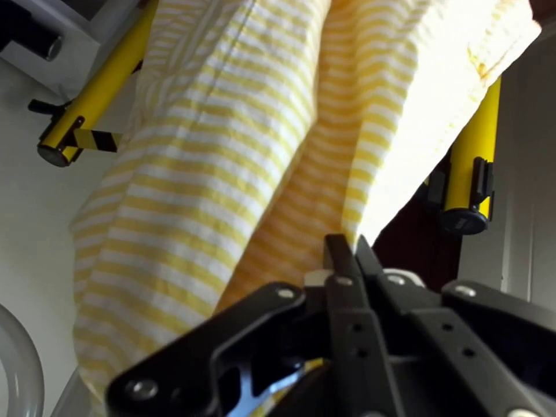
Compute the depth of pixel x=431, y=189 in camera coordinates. 68.4 centimetres.
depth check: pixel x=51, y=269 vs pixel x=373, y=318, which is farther Pixel x=51, y=269.
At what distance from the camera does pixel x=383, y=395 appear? 7.4 centimetres.
